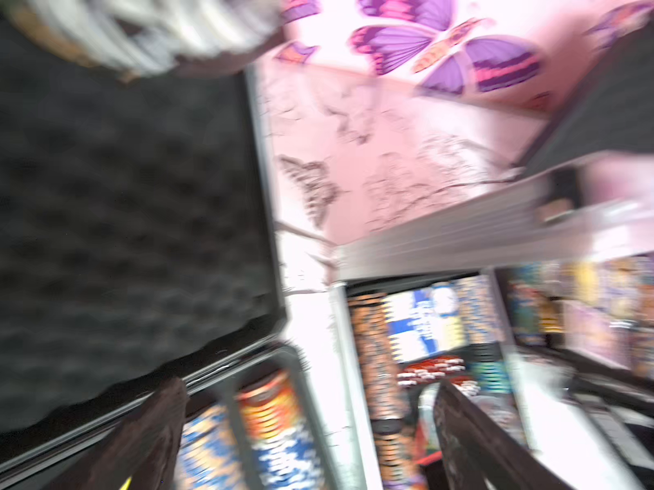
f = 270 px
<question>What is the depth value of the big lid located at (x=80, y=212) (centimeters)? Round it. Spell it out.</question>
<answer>fourteen centimetres</answer>
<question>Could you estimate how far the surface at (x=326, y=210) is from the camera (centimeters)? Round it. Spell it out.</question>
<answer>thirty-three centimetres</answer>
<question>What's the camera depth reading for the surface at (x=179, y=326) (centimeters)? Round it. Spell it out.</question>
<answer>nineteen centimetres</answer>
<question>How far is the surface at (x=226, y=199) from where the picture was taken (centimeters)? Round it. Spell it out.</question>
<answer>eighteen centimetres</answer>
